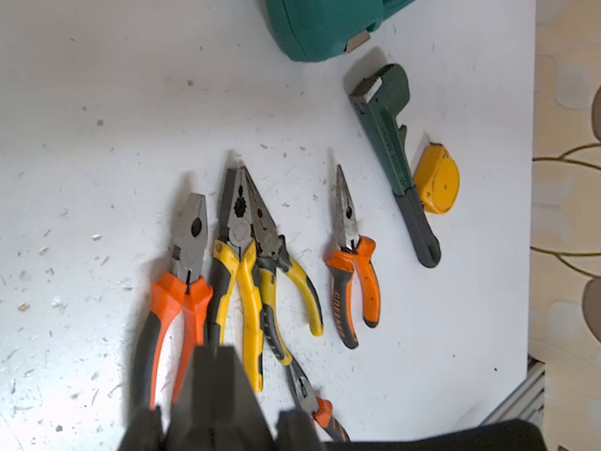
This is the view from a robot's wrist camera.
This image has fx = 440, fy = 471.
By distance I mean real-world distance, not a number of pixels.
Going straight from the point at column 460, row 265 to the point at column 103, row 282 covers 45.6 cm.
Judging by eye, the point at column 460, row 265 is 59.9 cm from the camera.
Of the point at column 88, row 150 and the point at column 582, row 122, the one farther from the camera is the point at column 582, row 122.
